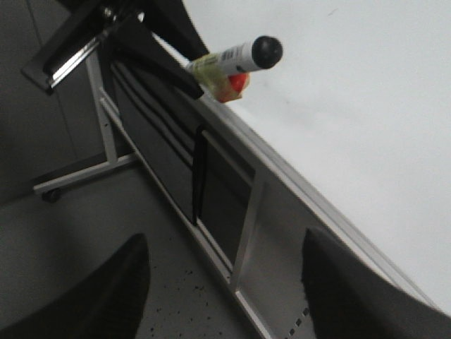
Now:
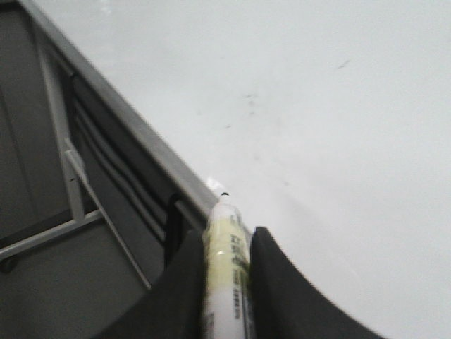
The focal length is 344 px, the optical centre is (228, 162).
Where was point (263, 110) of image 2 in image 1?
hidden
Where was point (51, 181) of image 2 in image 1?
[88, 125]
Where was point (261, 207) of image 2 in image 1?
[269, 122]
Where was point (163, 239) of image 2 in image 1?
[191, 164]
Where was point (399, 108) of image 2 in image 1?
[379, 42]
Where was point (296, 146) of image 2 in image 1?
[298, 74]
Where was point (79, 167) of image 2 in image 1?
[113, 112]
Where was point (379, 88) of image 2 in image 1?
[366, 26]
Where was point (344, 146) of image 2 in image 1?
[335, 73]
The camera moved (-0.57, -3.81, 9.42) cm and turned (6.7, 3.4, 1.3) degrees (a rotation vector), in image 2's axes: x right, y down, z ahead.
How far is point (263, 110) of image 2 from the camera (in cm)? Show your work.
In image 1: hidden, so can't triangulate
Depth ≈ 31.9 cm
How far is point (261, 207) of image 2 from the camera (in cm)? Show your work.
In image 1: (269, 122)
Lens distortion: small
Corrected for the turn = (269, 122) rotated by (-6.7, -3.4, -1.3) degrees = (248, 162)
Parallax in y = 162 - 207 = -45 px
Pixels from centre = 162 - 162 = 0 px
Depth = (focal length × move down - pixels from centre × move ahead) / parallax = (344 × (-3.81) - 0 × 9.42) / (-45) = (-1310.64 - 0) / (-45) = -1310.64 / (-45) = 29.1 cm
